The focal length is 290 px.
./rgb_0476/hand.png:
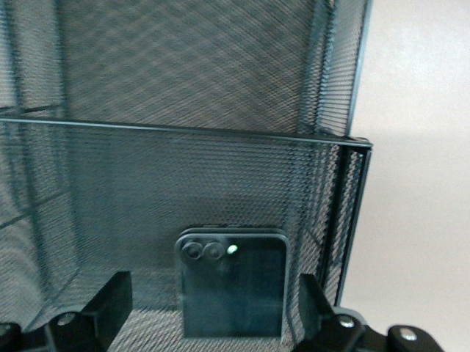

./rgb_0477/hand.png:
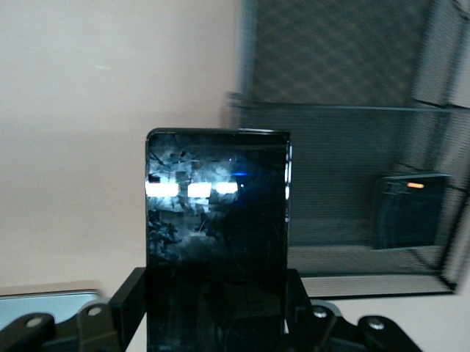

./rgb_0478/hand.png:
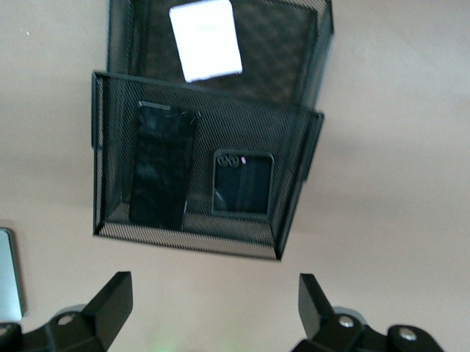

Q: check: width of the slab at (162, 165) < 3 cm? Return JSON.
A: {"result": false}
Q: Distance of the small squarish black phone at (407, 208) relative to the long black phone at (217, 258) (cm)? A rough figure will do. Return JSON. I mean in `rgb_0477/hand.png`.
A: {"result_cm": 23}
